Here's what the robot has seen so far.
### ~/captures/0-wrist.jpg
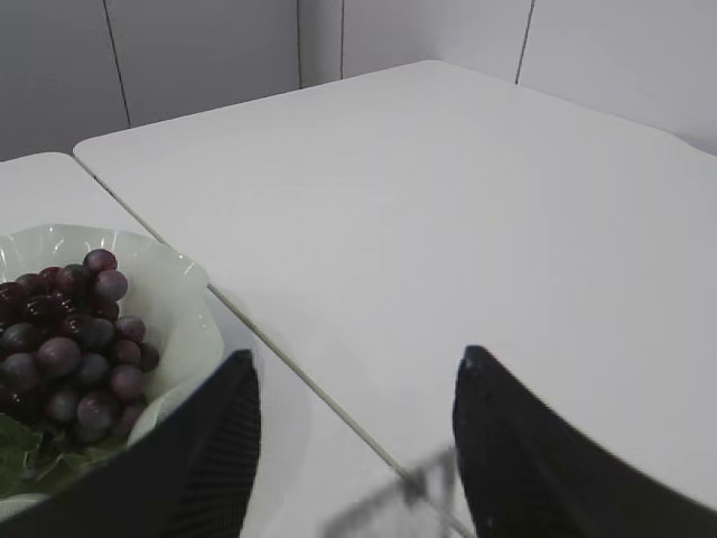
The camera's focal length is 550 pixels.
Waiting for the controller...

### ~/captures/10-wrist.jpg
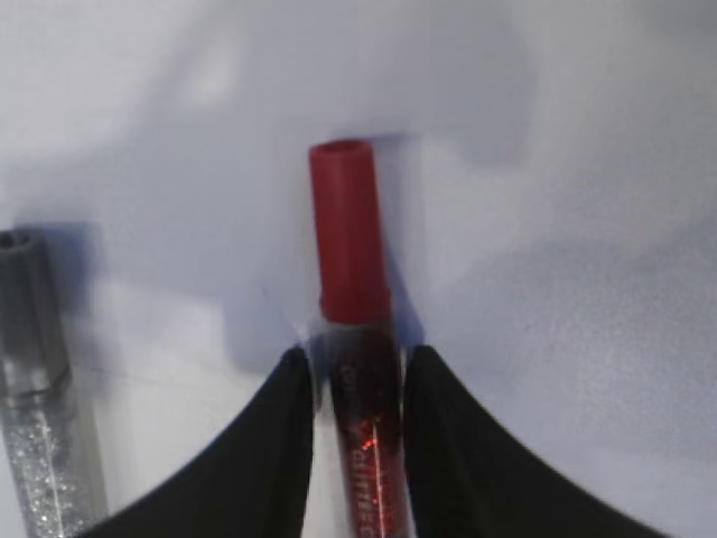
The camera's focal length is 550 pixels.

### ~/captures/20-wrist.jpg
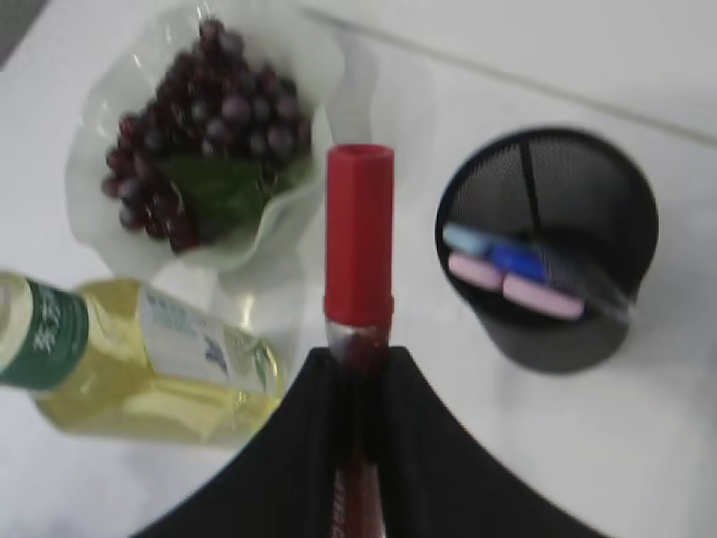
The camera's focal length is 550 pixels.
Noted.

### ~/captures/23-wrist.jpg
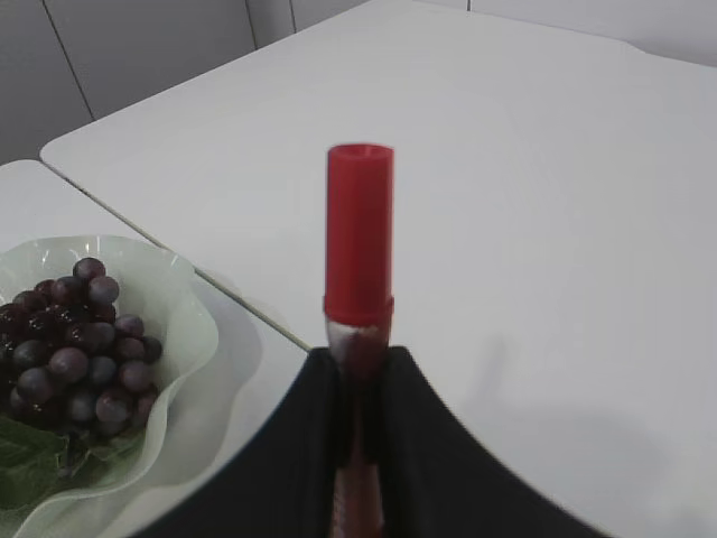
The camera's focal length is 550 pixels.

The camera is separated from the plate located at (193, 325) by 331 millimeters.
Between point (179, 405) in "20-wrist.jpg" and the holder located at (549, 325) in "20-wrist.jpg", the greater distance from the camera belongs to point (179, 405) in "20-wrist.jpg".
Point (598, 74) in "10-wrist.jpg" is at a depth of 97 millimeters.
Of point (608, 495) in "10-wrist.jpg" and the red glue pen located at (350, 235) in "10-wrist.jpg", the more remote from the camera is point (608, 495) in "10-wrist.jpg".
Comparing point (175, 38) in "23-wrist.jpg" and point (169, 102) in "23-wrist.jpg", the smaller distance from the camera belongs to point (169, 102) in "23-wrist.jpg".
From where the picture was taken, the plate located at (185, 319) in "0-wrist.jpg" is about 321 millimeters away.
